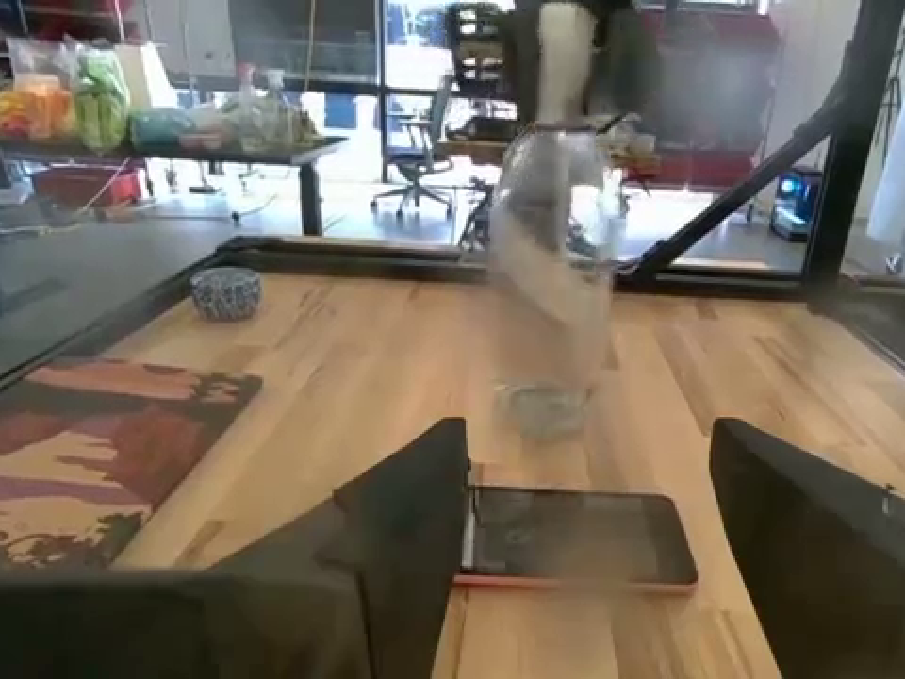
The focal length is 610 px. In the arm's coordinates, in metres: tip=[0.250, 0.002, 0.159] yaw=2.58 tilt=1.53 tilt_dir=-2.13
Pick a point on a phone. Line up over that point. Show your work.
Phone: at (574, 538)
Spot straight below the gripper: below the picture
Offset right in the picture ≈ 0.016 m
Offset up in the picture ≈ 0.177 m
Picture right, in the arm's axes = (cos(yaw), sin(yaw)) = (cos(2.58), sin(2.58)) = (-0.846, 0.533)
Picture up, in the arm's axes = (-sin(yaw), cos(yaw)) = (-0.533, -0.846)
Move = offset right * picture right + offset up * picture up = 0.016 * (-0.846, 0.533) + 0.177 * (-0.533, -0.846) = (-0.108, -0.141) m
Goal = tip + move = (0.250, 0.002) + (-0.108, -0.141) = (0.142, -0.139) m
Length of the move = sqrt((-0.108)^2 + (-0.141)^2) = 0.178 m
Lined up before moving (within 0.02 m)? 0.178 >= 0.02, so no
